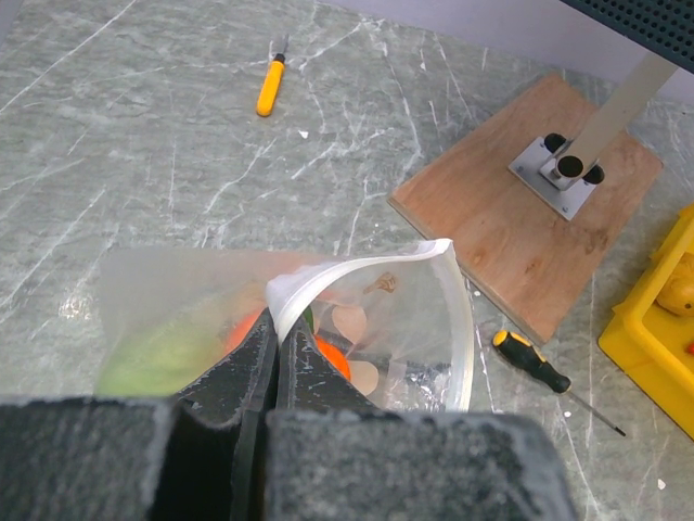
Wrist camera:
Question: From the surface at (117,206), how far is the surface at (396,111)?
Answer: A string stretched from the surface at (117,206) to the surface at (396,111) would measure 36.6 cm.

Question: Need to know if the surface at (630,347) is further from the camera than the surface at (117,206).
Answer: Yep

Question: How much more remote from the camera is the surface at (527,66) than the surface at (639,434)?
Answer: From the viewpoint, the surface at (527,66) is farther than the surface at (639,434) by approximately 28.9 cm.

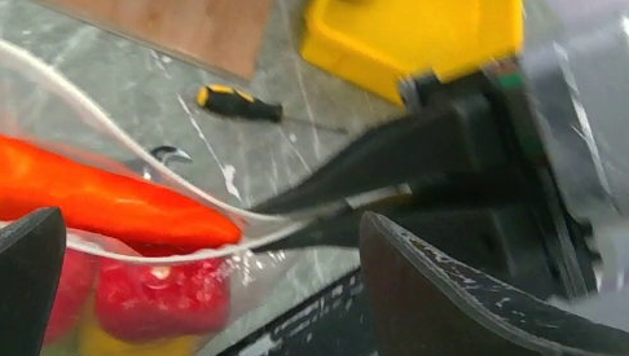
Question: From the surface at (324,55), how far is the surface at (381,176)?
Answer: A string stretched from the surface at (324,55) to the surface at (381,176) would measure 39.2 cm.

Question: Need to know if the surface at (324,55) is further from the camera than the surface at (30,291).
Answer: Yep

